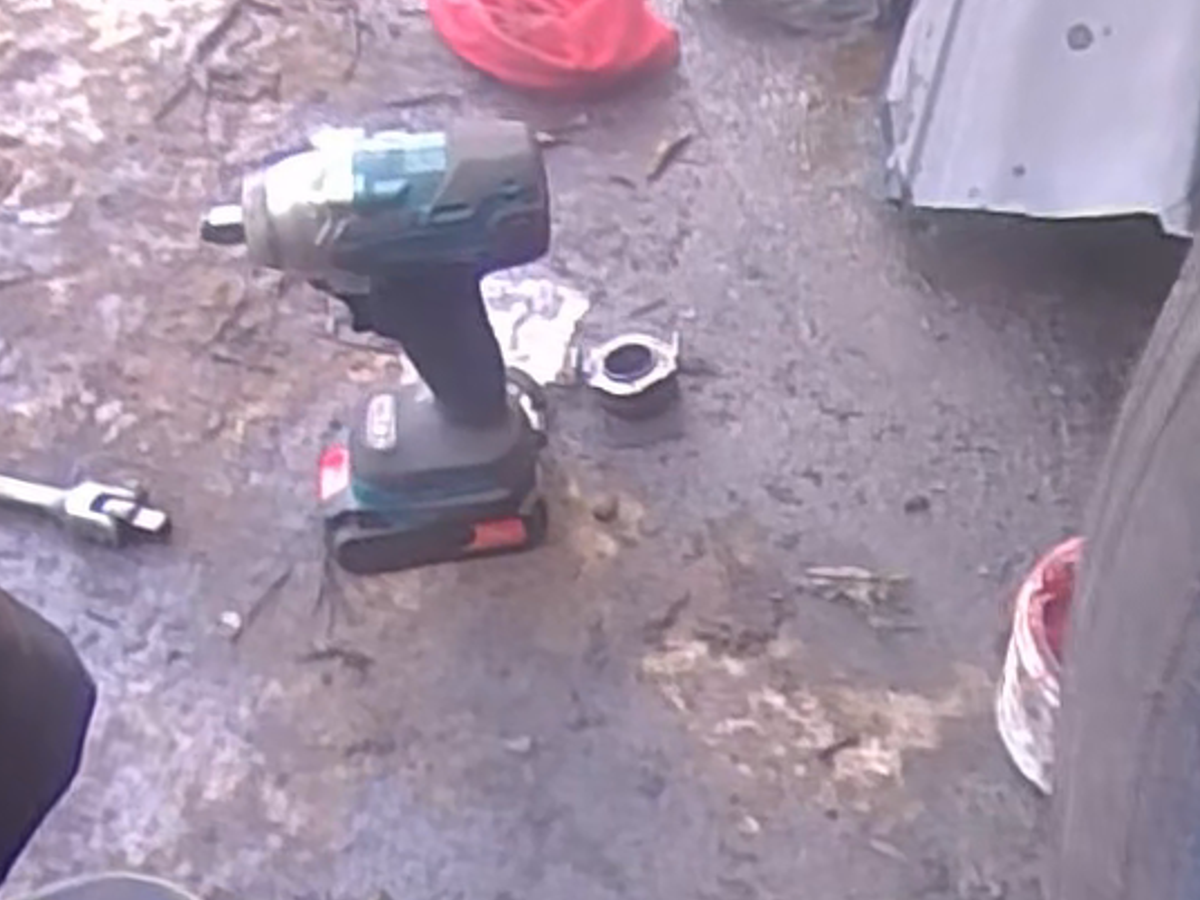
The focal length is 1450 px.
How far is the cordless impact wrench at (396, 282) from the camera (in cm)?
69.1
